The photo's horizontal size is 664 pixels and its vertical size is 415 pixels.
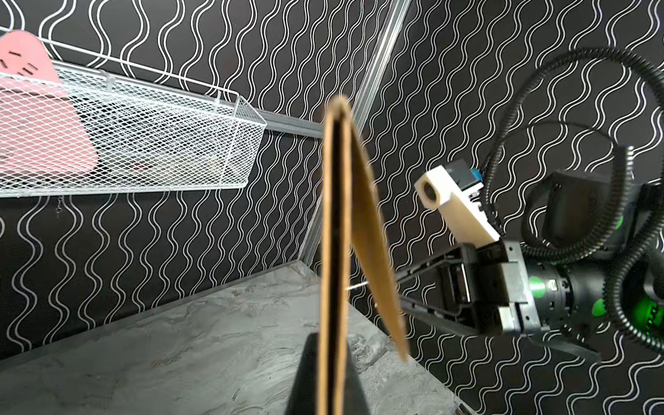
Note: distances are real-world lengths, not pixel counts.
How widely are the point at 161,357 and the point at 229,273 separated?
26.4 cm

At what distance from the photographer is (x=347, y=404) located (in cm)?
7.0

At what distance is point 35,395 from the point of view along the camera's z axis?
1.370 ft

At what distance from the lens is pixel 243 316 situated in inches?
27.09

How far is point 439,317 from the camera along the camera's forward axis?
26.0cm

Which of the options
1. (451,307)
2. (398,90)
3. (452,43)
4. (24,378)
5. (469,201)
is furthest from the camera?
(398,90)

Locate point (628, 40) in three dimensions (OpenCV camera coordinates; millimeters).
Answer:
(544, -287, 531)

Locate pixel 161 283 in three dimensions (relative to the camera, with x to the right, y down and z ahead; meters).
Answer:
(-0.350, 0.143, 0.629)

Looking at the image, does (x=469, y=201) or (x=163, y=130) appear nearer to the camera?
(x=469, y=201)

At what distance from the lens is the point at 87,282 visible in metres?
0.510

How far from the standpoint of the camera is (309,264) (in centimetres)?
102.9

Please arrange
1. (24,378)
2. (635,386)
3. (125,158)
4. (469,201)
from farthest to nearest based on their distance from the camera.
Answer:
(635,386) → (24,378) → (125,158) → (469,201)

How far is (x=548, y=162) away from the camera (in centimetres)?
62.4

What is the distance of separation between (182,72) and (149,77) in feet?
0.170

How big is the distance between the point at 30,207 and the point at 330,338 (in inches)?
20.42

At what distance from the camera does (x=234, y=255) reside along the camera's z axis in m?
0.766

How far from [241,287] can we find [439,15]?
81.8 cm

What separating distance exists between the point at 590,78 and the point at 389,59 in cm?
46.0

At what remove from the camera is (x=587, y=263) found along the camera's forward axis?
0.256 meters

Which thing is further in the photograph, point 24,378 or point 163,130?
point 24,378

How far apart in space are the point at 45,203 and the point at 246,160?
0.275m

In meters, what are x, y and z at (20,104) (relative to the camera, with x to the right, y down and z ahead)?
(-0.258, -0.080, 0.243)

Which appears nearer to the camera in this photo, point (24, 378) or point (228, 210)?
point (24, 378)
